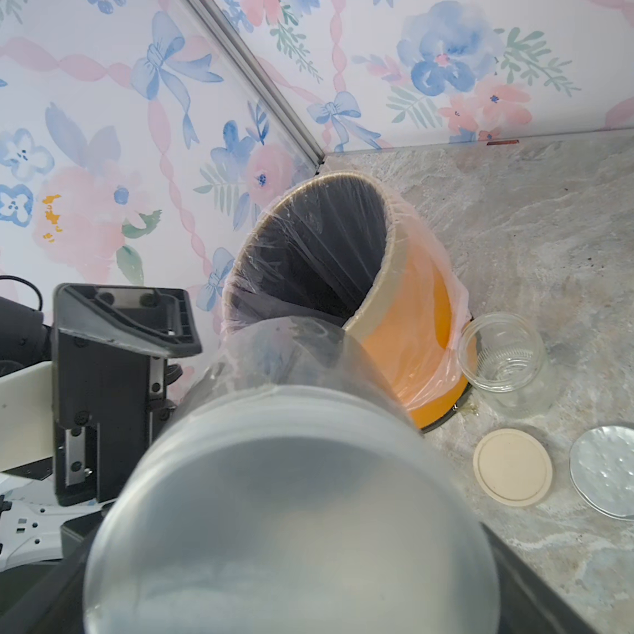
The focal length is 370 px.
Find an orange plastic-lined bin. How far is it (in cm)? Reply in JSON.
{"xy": [344, 259], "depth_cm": 50.3}
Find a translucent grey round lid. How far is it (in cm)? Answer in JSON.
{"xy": [625, 476], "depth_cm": 36.6}
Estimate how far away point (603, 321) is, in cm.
43.6
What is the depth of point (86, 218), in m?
0.66
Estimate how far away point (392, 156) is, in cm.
76.5
